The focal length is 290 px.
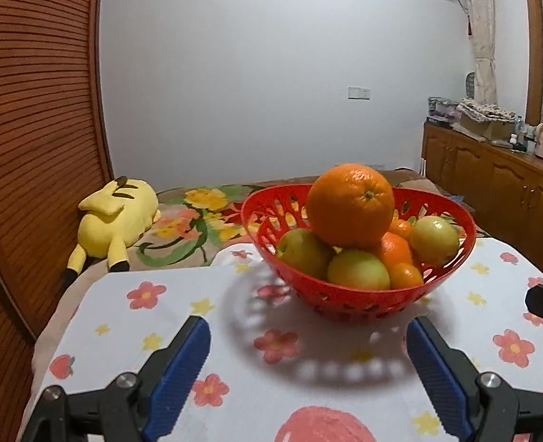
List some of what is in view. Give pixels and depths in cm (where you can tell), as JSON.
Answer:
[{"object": "pale curtain", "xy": [480, 20], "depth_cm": 133.8}, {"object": "light switch", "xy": [355, 91], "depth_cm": 195.4}, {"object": "slatted wooden door", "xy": [27, 115]}, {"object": "wooden cabinet", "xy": [516, 201], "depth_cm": 118.5}, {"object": "plain white wall", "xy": [241, 67], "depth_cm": 182.2}]

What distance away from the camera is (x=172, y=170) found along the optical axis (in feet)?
6.924

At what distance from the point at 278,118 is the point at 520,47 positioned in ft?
6.182

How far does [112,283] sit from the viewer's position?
14.38 inches

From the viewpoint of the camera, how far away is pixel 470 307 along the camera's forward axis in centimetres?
27.9

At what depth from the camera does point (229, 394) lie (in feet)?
0.716

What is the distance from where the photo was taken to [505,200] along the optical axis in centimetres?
127.4

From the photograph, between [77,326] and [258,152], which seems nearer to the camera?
[77,326]

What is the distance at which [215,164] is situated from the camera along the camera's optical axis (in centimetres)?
212.4

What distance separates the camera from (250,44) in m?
1.751

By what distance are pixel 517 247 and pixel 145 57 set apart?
8.732 ft

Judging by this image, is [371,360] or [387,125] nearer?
[371,360]

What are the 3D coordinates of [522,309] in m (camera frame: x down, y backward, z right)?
(0.108, -0.255, 0.314)

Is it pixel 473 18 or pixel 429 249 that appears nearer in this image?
pixel 429 249

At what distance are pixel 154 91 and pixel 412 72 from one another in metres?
1.932

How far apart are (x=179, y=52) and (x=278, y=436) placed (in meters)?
2.140

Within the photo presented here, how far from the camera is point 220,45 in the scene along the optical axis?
5.689 ft

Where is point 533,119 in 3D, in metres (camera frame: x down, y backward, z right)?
(-0.735, -1.265, 1.699)
